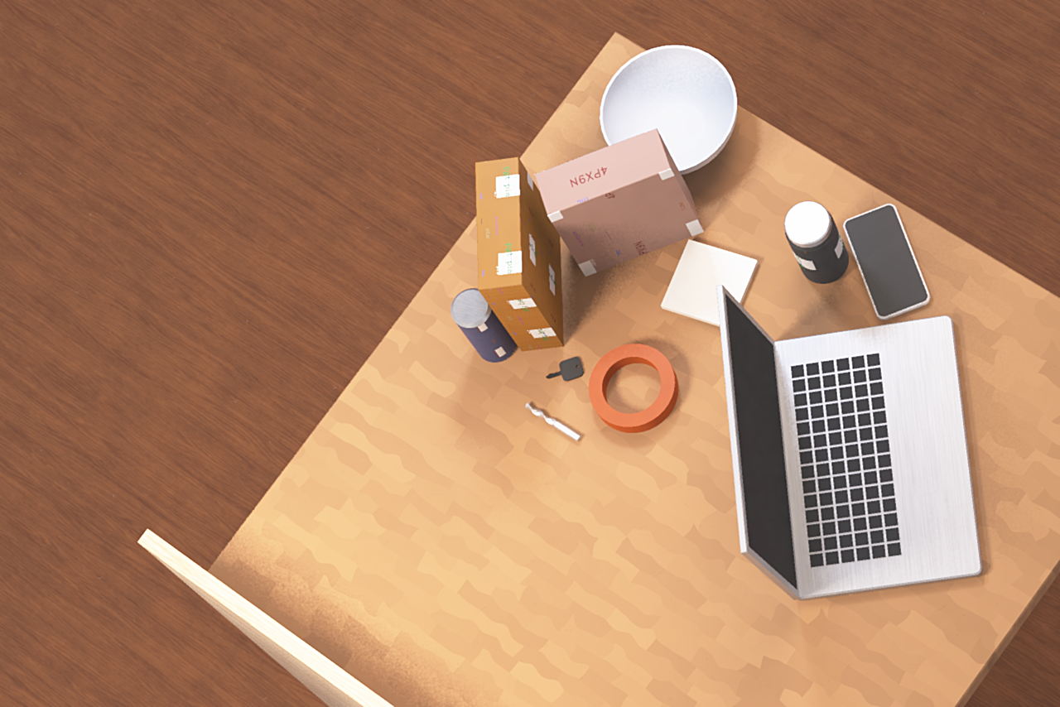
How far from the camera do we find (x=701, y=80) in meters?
4.45

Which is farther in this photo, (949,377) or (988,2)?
(988,2)

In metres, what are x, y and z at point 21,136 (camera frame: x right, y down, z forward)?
(-0.825, -0.353, 5.610)

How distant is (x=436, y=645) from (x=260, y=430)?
109.9cm

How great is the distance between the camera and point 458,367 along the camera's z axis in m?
4.42

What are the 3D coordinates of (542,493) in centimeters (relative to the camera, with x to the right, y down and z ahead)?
(1.5, 17.6, 432.6)

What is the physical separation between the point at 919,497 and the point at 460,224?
135.6 centimetres

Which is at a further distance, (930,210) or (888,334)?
(930,210)

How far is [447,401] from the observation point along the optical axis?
440.2 cm

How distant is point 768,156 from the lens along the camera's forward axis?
14.474 ft

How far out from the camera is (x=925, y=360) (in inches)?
167.34

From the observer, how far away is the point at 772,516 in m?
4.14

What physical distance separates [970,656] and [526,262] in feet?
2.36

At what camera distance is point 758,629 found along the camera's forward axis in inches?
165.15

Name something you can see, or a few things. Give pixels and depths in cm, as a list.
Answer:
- jar (816,242): 421.2 cm
- key (569,369): 437.3 cm

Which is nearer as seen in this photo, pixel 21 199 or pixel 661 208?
pixel 661 208

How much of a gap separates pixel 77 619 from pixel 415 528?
1096 millimetres

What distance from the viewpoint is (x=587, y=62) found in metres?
5.40
